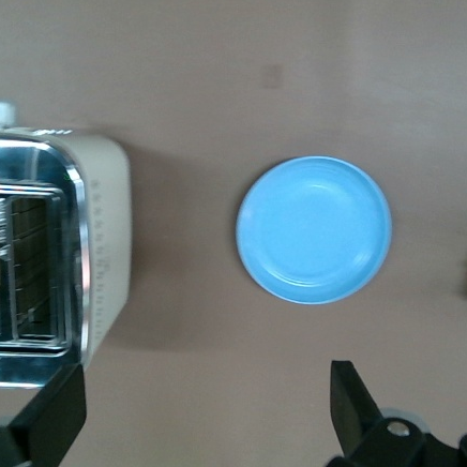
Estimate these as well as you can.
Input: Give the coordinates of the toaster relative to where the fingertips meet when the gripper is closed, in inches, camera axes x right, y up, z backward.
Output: (-5.9, 3.4, -7.8)
